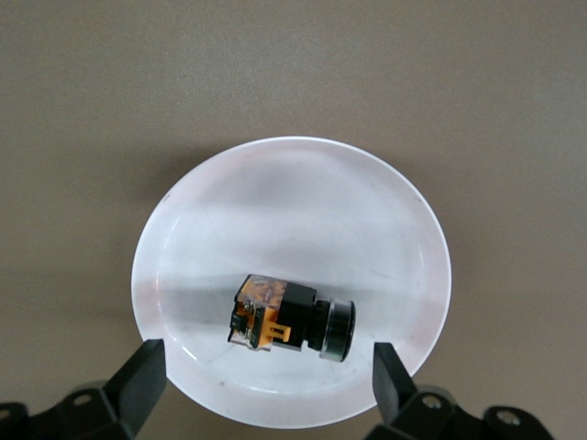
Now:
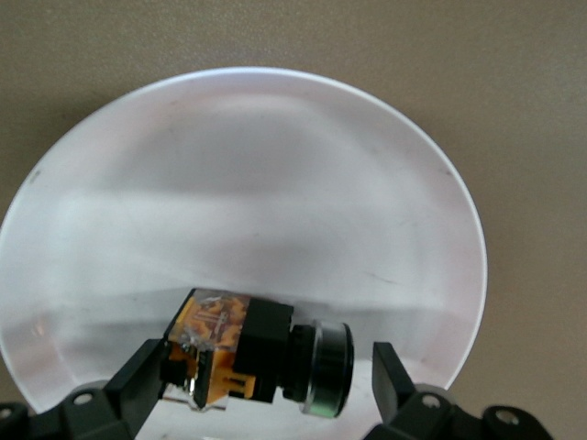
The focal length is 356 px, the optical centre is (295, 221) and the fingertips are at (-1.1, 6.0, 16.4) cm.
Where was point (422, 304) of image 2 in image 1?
[408, 293]
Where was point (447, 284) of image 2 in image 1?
[425, 280]
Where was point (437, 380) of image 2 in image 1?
[420, 351]
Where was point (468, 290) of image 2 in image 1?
[439, 285]
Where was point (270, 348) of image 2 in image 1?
[300, 310]
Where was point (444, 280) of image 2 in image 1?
[423, 277]
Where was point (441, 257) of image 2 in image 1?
[420, 260]
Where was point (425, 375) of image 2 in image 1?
[412, 348]
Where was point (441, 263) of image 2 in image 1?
[420, 264]
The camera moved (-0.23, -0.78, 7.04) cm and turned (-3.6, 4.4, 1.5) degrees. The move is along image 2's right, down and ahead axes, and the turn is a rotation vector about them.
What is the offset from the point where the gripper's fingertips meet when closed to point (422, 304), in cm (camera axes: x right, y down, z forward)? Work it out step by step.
In image 1: (408, 293)
Lens distortion: small
Corrected for the turn = (408, 293) rotated by (3.6, -4.4, -1.5) degrees = (379, 266)
Disparity in x = 379 - 422 = -43 px
Pixels from centre = 379 - 295 = 84 px
Depth = (focal length · move right - pixels from centre · move ahead) / disparity = (356 · (-0.23) - 84 · 7.04) / (-43) = (-81.88 - 591.36) / (-43) = -673.24 / (-43) = 15.7 cm
Right of the camera = (x - centre x) · depth / focal length = (422 - 295) · 15.7 / 356 = 5.6 cm
Down from the camera = (y - centre y) · depth / focal length = (304 - 221) · 15.7 / 356 = 3.7 cm
From the fingertips = (right, down, depth) - fingertips = (5.6, 3.7, 15.7) - (-1.1, 6.0, 16.4) = (6.7, -2.3, -0.7) cm
Between the fingers? no
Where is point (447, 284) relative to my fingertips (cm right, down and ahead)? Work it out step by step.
In image 1: (425, 280)
Lens distortion: small
Corrected for the turn = (425, 280) rotated by (3.6, -4.4, -1.5) degrees = (395, 253)
Disparity in x = 395 - 447 = -52 px
Pixels from centre = 395 - 295 = 100 px
Depth = (focal length · move right - pixels from centre · move ahead) / disparity = (356 · (-0.23) - 100 · 7.04) / (-52) = (-81.88 - 704) / (-52) = -785.88 / (-52) = 15.1 cm
Right of the camera = (x - centre x) · depth / focal length = (447 - 295) · 15.1 / 356 = 6.4 cm
Down from the camera = (y - centre y) · depth / focal length = (284 - 221) · 15.1 / 356 = 2.7 cm
From the fingertips = (right, down, depth) - fingertips = (6.4, 2.7, 15.1) - (-1.1, 6.0, 16.4) = (7.5, -3.3, -1.3) cm
Between the fingers? no
